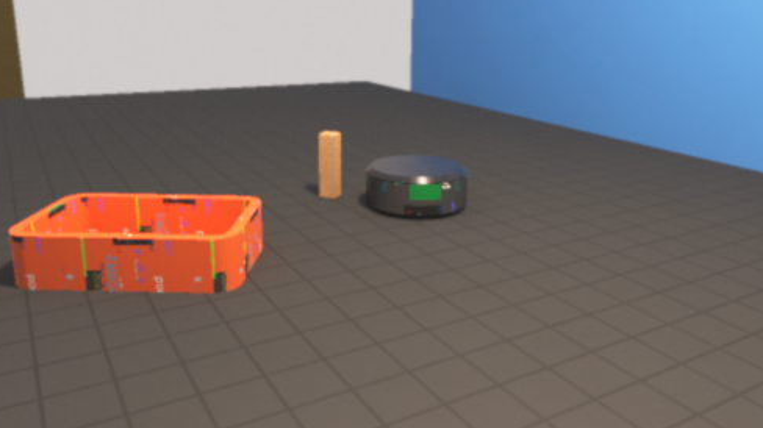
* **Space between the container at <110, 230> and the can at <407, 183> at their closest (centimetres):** 10.7
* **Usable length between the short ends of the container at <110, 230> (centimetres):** 12.2
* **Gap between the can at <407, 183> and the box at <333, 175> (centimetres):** 2.8
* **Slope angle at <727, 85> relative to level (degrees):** 90
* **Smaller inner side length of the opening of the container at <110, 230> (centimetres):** 7.3
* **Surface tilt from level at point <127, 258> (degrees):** 90
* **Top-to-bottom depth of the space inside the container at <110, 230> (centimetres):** 2.7
